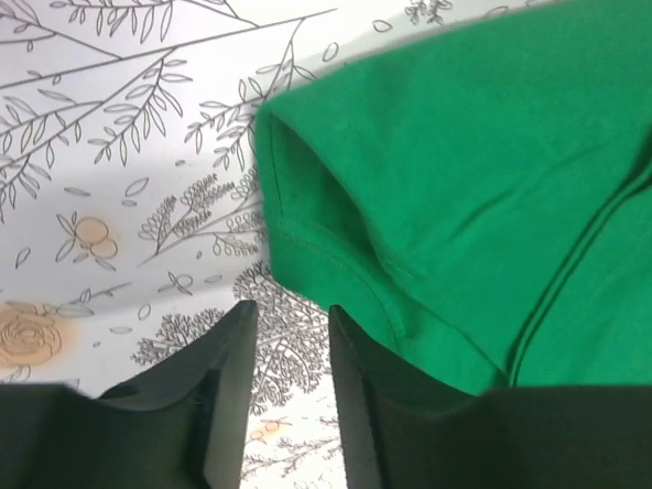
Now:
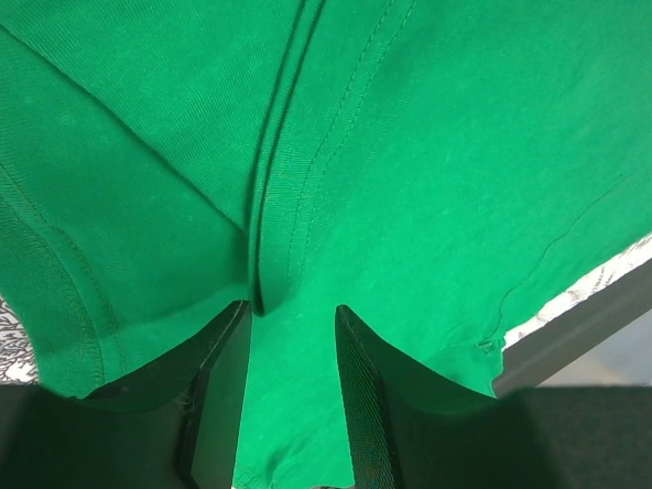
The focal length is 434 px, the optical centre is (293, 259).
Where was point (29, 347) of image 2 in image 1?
hidden
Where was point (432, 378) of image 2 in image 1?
on the gripper
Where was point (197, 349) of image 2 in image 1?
on the gripper
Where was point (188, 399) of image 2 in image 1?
on the gripper
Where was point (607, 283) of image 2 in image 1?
out of view
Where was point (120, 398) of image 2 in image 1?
on the gripper
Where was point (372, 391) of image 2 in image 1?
on the gripper
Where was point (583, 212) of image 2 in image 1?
out of view
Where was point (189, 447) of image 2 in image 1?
on the gripper
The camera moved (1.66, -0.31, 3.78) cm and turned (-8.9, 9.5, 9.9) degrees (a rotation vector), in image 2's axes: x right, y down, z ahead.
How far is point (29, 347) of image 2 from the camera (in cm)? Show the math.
Match in image 1: hidden, so can't triangulate
Estimated depth ~ 14.0 cm
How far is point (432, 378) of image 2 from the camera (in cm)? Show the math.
Match in image 1: it moves with the camera, so can't triangulate
Estimated depth ~ 8.3 cm
